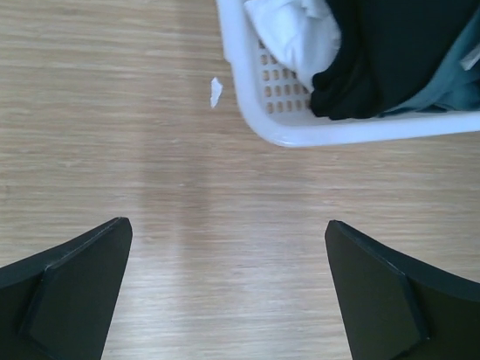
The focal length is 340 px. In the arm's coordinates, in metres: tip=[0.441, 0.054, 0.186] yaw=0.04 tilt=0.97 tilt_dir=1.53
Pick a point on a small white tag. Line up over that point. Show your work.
Small white tag: pixel (471, 58)
Going straight down, the gripper lands at: (205, 223)
Offset right in the picture ≈ 0.193 m
Offset up in the picture ≈ 0.126 m
Picture right, in the arm's axes = (cos(yaw), sin(yaw)) = (cos(0.04), sin(0.04)) = (0.999, 0.040)
Picture up, in the arm's axes = (-sin(yaw), cos(yaw)) = (-0.040, 0.999)
Move = offset right * picture right + offset up * picture up = 0.193 * (0.999, 0.040) + 0.126 * (-0.040, 0.999) = (0.188, 0.134) m
Target = tip + move = (0.441, 0.054) + (0.188, 0.134) = (0.629, 0.188) m
Distance to move = sqrt(0.188^2 + 0.134^2) = 0.231 m
Lined up to begin with (within 0.02 m)? 0.231 >= 0.02, so no
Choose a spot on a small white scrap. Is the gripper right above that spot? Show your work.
Small white scrap: pixel (216, 85)
Going straight down, the gripper lands at: (205, 223)
Offset right in the picture ≈ 0.007 m
Offset up in the picture ≈ 0.132 m
Picture right, in the arm's axes = (cos(yaw), sin(yaw)) = (cos(0.04), sin(0.04)) = (0.999, 0.040)
Picture up, in the arm's axes = (-sin(yaw), cos(yaw)) = (-0.040, 0.999)
Move = offset right * picture right + offset up * picture up = 0.007 * (0.999, 0.040) + 0.132 * (-0.040, 0.999) = (0.002, 0.132) m
Target = tip + move = (0.441, 0.054) + (0.002, 0.132) = (0.443, 0.186) m
Distance to move = sqrt(0.002^2 + 0.132^2) = 0.132 m
Lined up (within 0.02 m)? 0.132 >= 0.02, so no
